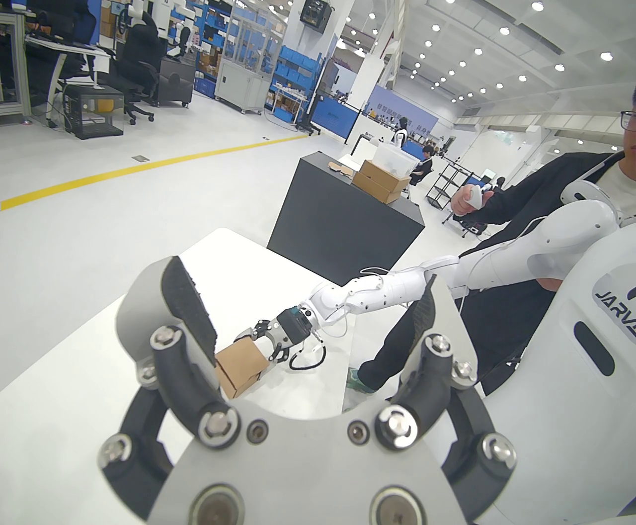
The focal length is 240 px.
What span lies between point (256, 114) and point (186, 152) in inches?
142.41

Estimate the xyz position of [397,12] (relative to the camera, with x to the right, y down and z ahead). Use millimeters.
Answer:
(2063, -6000, 5159)

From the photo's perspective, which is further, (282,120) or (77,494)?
(282,120)

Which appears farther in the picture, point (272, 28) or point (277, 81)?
point (277, 81)

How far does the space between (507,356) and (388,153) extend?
0.947 m

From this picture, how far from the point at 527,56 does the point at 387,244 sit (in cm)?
645.7

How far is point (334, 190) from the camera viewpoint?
121.8cm

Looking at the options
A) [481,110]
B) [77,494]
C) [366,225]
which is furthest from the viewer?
[481,110]

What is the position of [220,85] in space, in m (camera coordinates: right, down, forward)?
(-1.891, -3.788, 4.818)

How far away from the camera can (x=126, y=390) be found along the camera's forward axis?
16.64 inches

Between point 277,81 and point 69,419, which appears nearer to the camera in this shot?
point 69,419

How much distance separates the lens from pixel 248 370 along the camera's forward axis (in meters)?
0.455

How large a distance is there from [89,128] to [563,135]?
26.962 ft

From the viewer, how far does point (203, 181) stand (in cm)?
239.5

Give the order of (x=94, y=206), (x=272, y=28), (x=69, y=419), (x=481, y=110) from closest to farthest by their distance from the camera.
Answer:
1. (x=69, y=419)
2. (x=94, y=206)
3. (x=272, y=28)
4. (x=481, y=110)

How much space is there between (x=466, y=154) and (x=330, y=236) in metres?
7.039

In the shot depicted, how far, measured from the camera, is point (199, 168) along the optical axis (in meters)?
2.552

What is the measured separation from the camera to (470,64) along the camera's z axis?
18.564 feet

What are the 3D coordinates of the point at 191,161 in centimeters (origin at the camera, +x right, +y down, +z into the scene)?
(-133.1, -117.2, 261.4)

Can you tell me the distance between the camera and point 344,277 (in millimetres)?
1462

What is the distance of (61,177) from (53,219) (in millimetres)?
535

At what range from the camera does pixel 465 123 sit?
6194mm

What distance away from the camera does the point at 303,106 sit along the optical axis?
5.808 meters
